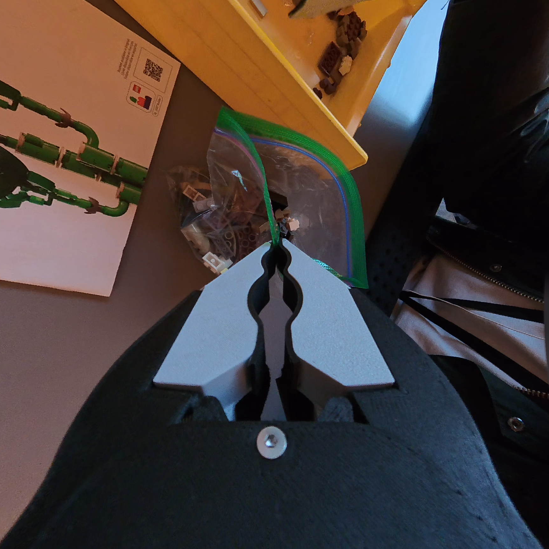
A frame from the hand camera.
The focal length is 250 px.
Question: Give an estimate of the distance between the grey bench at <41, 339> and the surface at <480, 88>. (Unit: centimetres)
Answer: The distance is about 45.0 cm.

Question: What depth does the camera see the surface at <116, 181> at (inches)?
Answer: 7.7 in.

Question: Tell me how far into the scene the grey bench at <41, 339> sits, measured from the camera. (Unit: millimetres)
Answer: Depth: 192 mm.

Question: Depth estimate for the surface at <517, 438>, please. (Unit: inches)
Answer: That's 9.4 in.

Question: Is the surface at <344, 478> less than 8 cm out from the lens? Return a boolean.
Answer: True

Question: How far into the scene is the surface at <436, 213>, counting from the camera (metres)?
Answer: I'd say 0.389 m.

